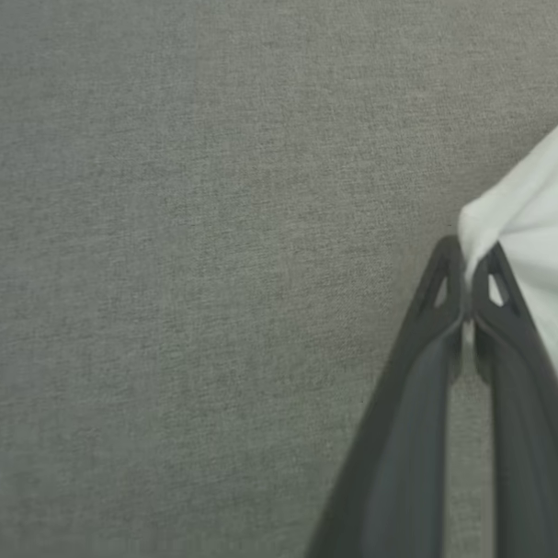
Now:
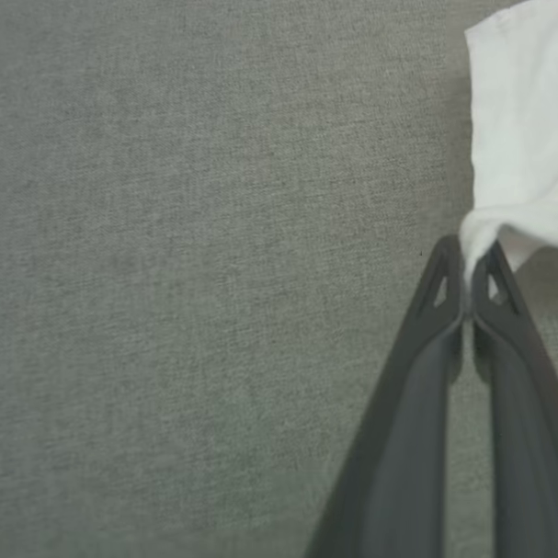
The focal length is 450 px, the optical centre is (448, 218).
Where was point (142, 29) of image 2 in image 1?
[35, 375]
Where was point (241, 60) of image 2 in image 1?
[156, 431]
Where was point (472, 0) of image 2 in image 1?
hidden
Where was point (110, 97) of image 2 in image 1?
[2, 485]
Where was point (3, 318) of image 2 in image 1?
out of view
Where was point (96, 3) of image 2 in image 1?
out of view
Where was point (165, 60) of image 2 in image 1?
[65, 427]
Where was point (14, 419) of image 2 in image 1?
out of view
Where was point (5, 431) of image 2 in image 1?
out of view
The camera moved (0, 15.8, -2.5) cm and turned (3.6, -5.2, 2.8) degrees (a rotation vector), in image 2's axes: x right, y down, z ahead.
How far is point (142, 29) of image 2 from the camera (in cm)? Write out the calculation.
In image 1: (35, 375)
Lens distortion: too large to triangulate
Estimated depth ≈ 19.3 cm
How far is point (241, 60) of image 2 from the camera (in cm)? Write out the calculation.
In image 1: (156, 431)
Lens distortion: too large to triangulate
Estimated depth ≈ 18.6 cm
